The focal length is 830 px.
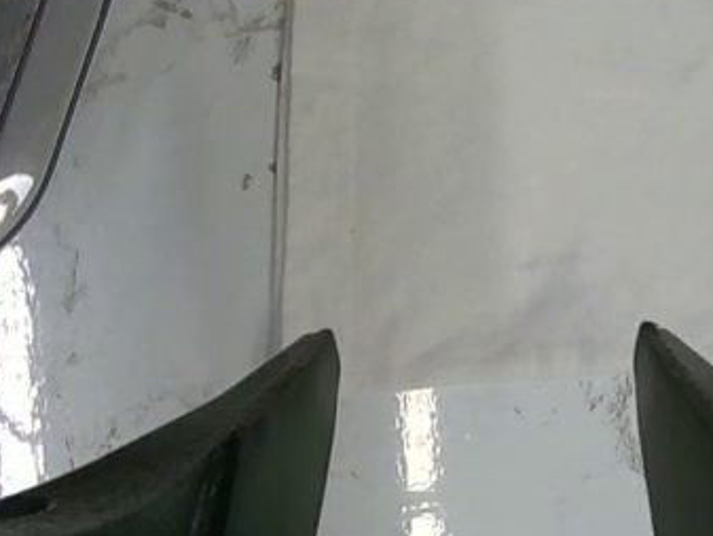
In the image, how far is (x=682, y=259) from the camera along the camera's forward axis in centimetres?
35.4

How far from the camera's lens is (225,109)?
30.4 cm

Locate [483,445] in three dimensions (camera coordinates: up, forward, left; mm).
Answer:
(-73, 338, -52)

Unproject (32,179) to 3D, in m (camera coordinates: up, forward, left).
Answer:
(0.021, 0.209, 0.075)

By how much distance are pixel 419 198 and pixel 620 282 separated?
9.8 centimetres

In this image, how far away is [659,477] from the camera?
123mm

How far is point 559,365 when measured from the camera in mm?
344

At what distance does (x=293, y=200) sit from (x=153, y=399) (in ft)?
0.280

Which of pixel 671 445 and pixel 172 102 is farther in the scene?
pixel 172 102

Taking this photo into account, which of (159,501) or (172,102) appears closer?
(159,501)

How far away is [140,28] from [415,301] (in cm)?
13.9

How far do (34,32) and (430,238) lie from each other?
0.162 metres

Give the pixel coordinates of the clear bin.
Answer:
(68,83)

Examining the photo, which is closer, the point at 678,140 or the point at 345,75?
the point at 345,75

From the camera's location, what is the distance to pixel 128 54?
0.295 meters

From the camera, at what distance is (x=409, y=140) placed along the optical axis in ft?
1.049

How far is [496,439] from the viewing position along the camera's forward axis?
339mm

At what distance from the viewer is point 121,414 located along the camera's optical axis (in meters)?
0.305
